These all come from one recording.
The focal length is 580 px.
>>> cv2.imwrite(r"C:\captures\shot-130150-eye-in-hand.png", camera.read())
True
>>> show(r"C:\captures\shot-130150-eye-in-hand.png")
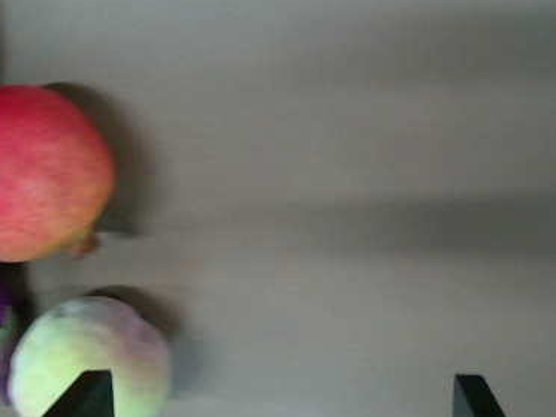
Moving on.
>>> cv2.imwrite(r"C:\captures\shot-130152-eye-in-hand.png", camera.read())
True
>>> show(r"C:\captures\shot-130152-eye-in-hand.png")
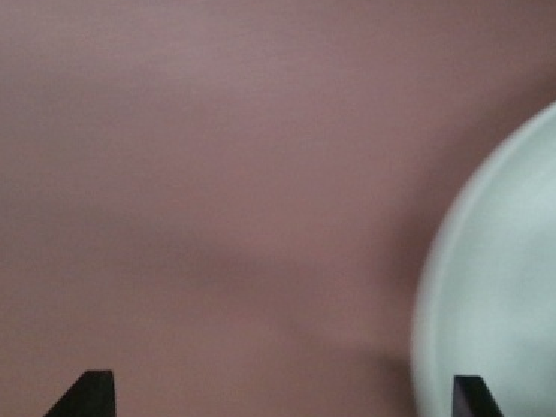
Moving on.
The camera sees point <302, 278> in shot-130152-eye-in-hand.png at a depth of 0.260 m.
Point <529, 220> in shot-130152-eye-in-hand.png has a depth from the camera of 0.228 m.
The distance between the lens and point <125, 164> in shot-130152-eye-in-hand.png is 0.275 m.
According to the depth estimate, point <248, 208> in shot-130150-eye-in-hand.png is 0.303 m from the camera.
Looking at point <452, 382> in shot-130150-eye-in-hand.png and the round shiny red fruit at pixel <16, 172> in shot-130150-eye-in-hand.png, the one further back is point <452, 382> in shot-130150-eye-in-hand.png.
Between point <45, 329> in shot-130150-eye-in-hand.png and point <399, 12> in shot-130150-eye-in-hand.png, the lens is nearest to point <399, 12> in shot-130150-eye-in-hand.png.
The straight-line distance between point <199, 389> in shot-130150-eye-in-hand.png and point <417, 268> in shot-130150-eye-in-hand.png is 0.157 m.
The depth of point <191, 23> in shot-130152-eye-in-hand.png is 0.261 m.
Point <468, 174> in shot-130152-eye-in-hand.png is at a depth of 0.238 m.
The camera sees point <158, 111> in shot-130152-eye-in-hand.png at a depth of 0.269 m.
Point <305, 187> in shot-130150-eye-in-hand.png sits 0.292 m from the camera.
